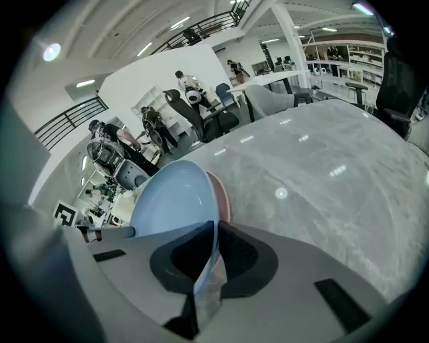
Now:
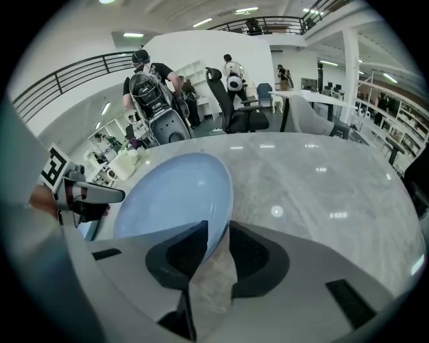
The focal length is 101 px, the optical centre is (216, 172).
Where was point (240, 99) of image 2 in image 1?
[205, 107]
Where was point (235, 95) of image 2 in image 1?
[199, 105]
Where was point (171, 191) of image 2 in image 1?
[177, 210]
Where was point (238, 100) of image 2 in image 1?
[203, 109]
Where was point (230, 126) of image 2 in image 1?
[206, 135]
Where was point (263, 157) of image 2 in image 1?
[239, 151]
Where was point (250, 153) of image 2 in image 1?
[229, 152]
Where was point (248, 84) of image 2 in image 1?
[206, 90]
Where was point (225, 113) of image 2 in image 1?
[196, 125]
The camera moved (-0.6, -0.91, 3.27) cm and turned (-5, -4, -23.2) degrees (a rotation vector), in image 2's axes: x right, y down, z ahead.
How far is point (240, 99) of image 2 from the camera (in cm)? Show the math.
Match in image 1: (205, 107)
Lens distortion: too large to triangulate
Depth ≈ 225.4 cm
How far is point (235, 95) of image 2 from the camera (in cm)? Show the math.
Match in image 1: (199, 105)
Lens distortion: too large to triangulate
Depth ≈ 221.3 cm
